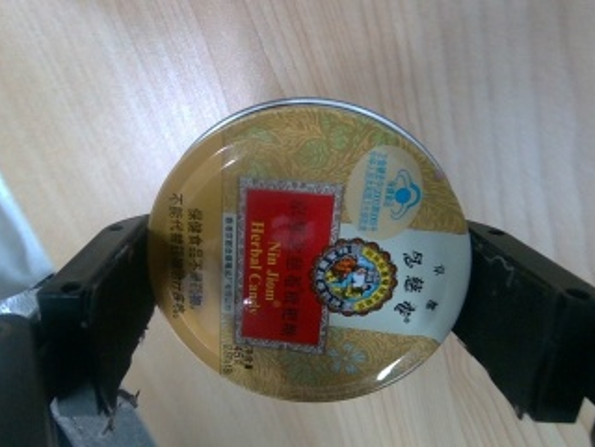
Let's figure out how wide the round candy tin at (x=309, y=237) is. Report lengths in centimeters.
6.6
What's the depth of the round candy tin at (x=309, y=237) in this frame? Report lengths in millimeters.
81
